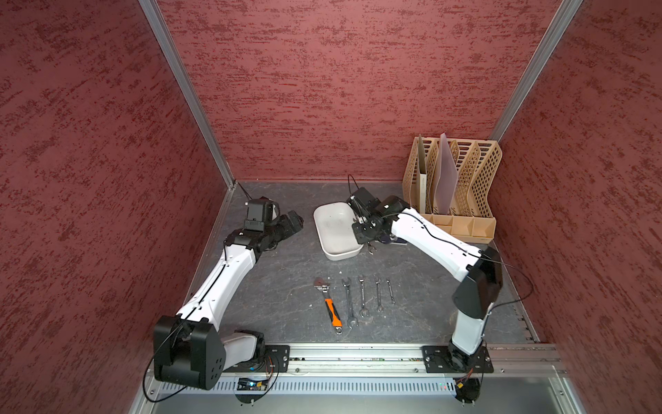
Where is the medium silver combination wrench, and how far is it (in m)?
(364, 312), 0.842 m
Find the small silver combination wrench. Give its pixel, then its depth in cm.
(378, 289), 89.4 cm
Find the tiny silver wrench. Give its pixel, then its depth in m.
(392, 299), 0.875 m
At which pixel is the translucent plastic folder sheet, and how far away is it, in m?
(446, 185), 1.021 m
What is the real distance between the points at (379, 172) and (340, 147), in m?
0.241
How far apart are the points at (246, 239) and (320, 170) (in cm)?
70.4
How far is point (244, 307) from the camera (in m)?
0.854
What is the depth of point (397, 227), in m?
0.555
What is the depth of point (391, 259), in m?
0.980
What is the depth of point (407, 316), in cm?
84.0
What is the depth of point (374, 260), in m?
0.968
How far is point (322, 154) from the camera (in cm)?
114.0
